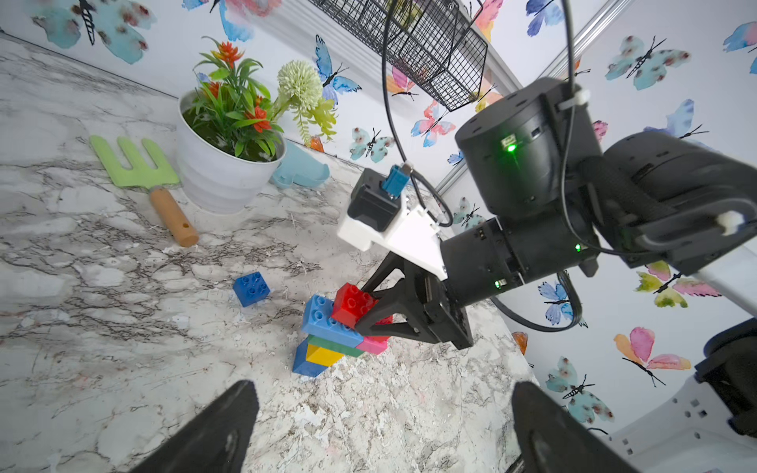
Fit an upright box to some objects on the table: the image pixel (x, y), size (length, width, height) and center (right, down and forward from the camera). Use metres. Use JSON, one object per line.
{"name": "white flower pot", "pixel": [216, 180], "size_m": [0.121, 0.047, 0.105], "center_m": [-0.220, -0.071, 0.362]}
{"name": "green garden fork", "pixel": [141, 174], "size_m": [0.184, 0.060, 0.026], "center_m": [-0.286, -0.060, 0.352]}

